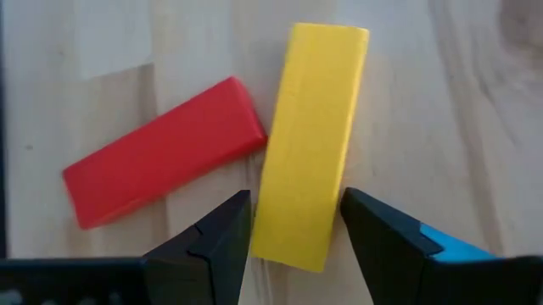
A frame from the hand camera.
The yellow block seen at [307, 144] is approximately 2.9 centimetres in width.
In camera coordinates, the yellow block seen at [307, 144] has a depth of 10.1 centimetres.
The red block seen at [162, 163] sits 11.4 centimetres from the camera.
